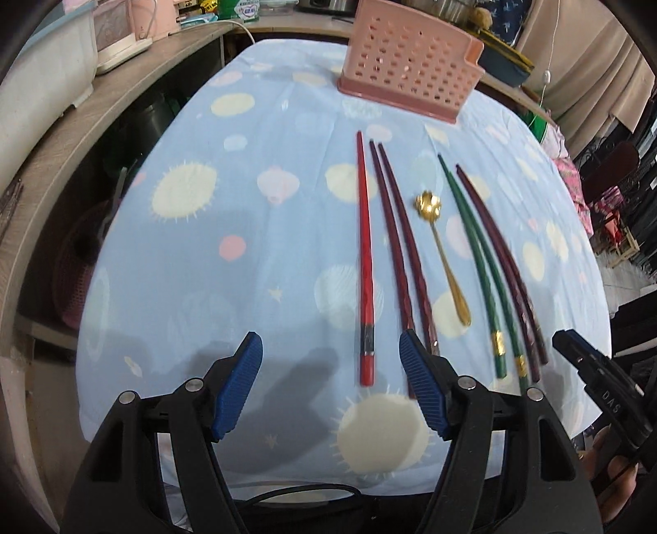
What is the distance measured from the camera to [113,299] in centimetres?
13.7

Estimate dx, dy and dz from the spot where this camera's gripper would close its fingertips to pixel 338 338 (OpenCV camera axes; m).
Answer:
(0.006, 0.010, 0.025)

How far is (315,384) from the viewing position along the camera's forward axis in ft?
0.462

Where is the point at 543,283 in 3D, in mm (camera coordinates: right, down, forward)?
(239, 19, 206)

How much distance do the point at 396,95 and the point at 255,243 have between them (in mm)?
275

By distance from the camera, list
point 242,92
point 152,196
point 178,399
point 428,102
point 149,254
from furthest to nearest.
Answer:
1. point 428,102
2. point 242,92
3. point 152,196
4. point 149,254
5. point 178,399

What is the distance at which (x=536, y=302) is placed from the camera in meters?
0.194

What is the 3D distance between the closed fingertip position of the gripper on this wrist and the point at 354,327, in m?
0.034

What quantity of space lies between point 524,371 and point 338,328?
17.1cm

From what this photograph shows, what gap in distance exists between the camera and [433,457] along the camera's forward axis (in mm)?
126

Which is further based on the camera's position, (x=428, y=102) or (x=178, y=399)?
(x=428, y=102)

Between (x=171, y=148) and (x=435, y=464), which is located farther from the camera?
(x=171, y=148)

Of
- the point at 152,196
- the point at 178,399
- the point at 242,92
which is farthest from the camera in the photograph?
the point at 242,92

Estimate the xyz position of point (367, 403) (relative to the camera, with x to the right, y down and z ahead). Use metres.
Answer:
(0.024, 0.086, 0.140)

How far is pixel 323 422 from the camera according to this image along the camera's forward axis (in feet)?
0.430

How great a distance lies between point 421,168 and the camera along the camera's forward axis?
0.772 feet

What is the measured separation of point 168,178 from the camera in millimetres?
185

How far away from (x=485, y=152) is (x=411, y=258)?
0.242 m

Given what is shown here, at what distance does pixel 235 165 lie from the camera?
0.199m

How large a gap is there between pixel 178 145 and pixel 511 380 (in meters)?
0.381

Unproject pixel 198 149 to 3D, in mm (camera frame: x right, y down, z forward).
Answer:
(-127, -113, 202)

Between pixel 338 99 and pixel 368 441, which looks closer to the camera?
pixel 368 441

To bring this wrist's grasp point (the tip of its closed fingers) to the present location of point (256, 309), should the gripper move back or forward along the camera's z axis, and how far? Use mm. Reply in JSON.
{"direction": "forward", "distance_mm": 24}

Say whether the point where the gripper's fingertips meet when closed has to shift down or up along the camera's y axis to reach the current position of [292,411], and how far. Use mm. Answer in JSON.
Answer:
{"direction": "down", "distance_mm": 51}

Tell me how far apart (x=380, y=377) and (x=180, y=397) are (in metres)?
0.121

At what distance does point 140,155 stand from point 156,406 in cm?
55.6

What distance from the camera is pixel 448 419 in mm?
61
